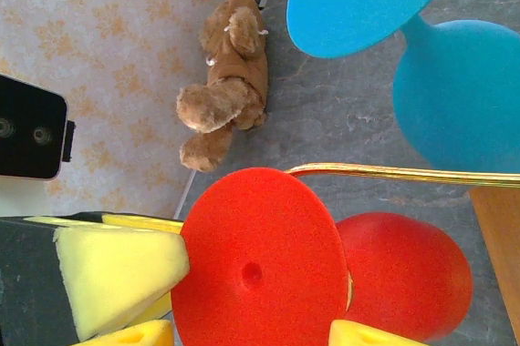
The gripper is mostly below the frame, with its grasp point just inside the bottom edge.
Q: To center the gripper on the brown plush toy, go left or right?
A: Pretty sure it's left.
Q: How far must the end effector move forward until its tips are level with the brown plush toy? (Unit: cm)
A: Still 42.3 cm.
